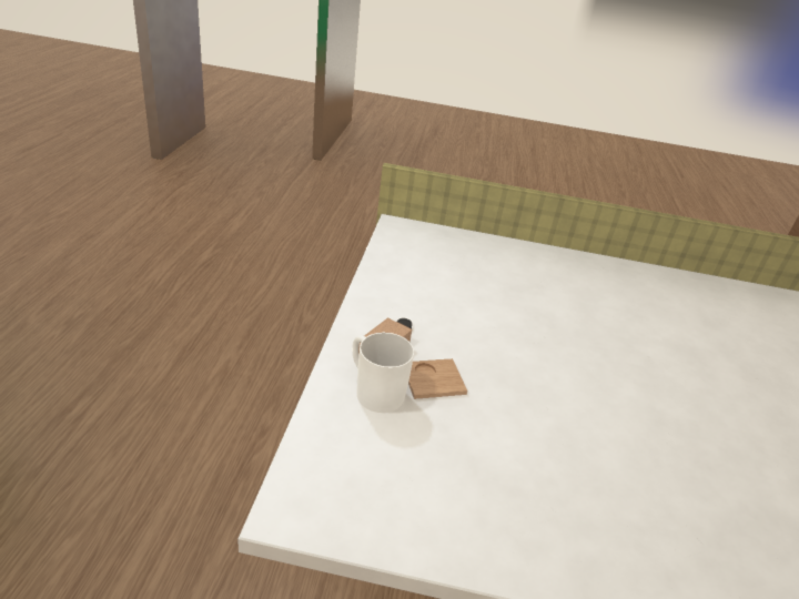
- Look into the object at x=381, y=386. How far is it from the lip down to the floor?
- 8.9 cm
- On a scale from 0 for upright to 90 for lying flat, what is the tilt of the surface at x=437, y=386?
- 89 deg
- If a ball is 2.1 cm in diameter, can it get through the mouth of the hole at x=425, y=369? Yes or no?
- Yes
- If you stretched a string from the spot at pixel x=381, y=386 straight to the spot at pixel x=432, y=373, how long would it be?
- 13.8 cm
